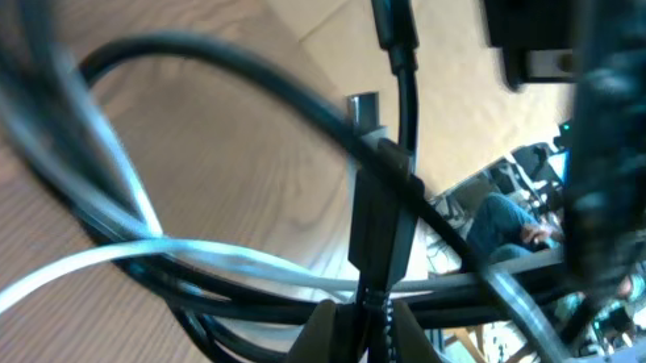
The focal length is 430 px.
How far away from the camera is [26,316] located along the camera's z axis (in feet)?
0.78

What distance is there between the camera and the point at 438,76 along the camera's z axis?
761mm

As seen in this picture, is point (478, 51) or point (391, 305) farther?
point (478, 51)

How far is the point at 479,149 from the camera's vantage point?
0.81m

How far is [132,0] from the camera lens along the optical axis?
1.485 feet

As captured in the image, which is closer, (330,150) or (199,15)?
(199,15)

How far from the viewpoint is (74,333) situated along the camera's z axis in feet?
0.82

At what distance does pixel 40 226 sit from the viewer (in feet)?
0.87

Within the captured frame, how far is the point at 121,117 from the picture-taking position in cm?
35.9

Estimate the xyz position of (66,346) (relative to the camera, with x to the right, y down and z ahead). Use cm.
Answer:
(-13.7, 8.9, 24.4)

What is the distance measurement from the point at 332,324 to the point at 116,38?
0.40 m

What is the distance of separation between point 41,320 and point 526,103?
0.77m

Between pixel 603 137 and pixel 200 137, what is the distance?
39.3cm

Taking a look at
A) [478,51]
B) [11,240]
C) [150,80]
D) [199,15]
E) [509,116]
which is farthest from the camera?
[509,116]

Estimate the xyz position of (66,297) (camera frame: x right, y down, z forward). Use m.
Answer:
(-0.144, 0.066, 0.257)

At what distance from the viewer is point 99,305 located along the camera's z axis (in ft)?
0.88

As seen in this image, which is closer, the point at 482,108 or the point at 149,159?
the point at 149,159

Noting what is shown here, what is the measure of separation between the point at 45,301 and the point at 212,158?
0.20 m

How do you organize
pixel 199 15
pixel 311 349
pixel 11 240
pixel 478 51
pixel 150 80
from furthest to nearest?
pixel 478 51
pixel 199 15
pixel 150 80
pixel 11 240
pixel 311 349

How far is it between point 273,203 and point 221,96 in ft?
0.45

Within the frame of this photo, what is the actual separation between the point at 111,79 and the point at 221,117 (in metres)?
0.12

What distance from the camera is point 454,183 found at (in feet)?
2.83

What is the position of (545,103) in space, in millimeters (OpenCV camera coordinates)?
(410, -144, 747)
